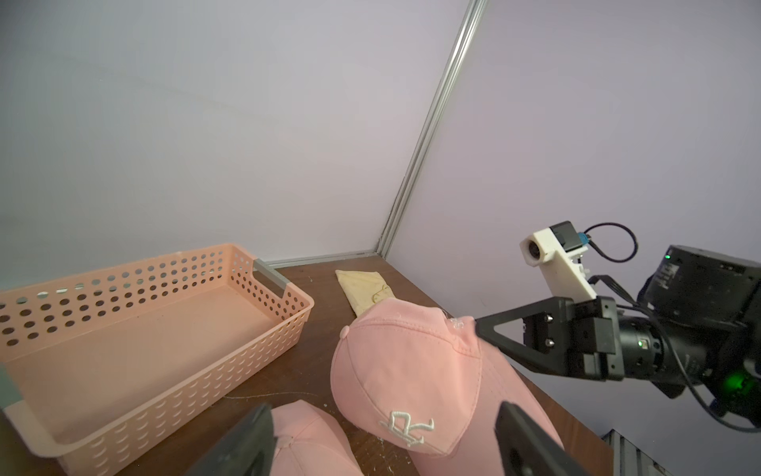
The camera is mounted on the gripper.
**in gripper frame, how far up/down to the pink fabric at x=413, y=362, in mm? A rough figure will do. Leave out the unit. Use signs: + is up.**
-85

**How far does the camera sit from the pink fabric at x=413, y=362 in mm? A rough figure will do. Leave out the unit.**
223

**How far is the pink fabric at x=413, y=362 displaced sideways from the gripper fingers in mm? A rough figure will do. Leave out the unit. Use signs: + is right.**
+27

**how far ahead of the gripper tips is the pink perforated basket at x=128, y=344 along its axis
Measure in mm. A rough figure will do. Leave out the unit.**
205

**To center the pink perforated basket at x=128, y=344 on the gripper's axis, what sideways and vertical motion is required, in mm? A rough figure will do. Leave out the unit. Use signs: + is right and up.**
[-335, -165]

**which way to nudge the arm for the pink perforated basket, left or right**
left

